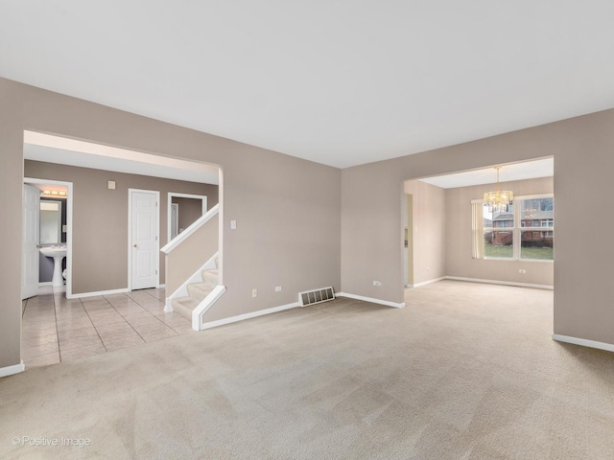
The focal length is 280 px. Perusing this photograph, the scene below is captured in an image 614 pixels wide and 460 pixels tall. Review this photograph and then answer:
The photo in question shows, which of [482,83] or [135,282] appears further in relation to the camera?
[135,282]

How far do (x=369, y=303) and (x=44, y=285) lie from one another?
24.3ft

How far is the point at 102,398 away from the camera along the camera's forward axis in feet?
7.14

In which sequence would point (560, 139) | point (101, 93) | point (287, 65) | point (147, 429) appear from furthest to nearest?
point (560, 139) > point (101, 93) > point (287, 65) > point (147, 429)

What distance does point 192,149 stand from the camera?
3.70m

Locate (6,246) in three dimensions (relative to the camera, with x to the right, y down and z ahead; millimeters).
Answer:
(-2680, 150, 2494)

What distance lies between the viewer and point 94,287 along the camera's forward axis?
5617 mm

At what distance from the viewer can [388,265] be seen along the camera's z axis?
5055mm

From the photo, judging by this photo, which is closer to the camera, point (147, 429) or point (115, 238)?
point (147, 429)

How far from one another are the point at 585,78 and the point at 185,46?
3.35 metres

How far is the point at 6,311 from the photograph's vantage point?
2.49 m

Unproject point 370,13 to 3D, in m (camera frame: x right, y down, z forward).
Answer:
(0.40, -1.36, 1.76)

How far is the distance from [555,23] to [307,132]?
2.59 meters

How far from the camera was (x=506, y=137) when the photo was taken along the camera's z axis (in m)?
3.74

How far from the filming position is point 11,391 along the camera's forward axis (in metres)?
2.25

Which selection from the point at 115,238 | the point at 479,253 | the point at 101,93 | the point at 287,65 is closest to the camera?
the point at 287,65

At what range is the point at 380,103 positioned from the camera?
2.96 meters

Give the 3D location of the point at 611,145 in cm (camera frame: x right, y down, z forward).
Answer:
(333, -93, 306)

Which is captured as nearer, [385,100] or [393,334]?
[385,100]

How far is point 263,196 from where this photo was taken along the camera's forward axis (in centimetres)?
450

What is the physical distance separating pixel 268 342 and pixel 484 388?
2173mm

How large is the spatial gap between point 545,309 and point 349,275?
11.0ft

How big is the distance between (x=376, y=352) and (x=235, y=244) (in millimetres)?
2382
